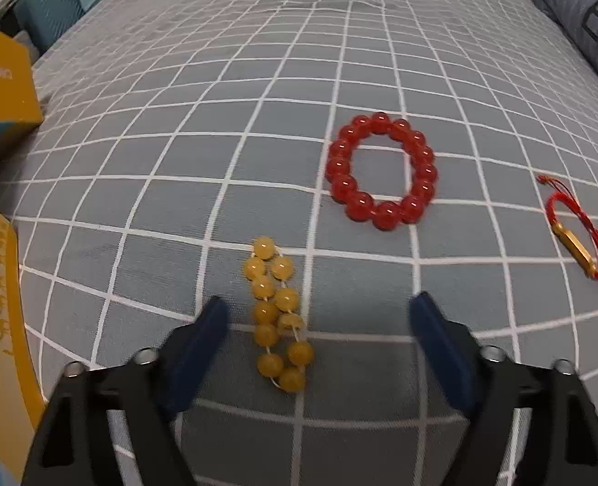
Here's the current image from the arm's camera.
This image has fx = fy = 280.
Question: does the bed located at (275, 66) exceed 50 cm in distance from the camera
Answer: No.

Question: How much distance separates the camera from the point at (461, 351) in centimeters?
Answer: 6.9 cm.

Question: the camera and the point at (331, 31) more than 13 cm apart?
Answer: Yes.

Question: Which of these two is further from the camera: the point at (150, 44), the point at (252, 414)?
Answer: The point at (150, 44).

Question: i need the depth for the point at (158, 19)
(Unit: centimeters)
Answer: 33.3 cm.

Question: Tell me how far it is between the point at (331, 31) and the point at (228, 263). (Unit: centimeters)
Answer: 28.1 cm.

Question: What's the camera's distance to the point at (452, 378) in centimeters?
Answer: 6.7 cm.

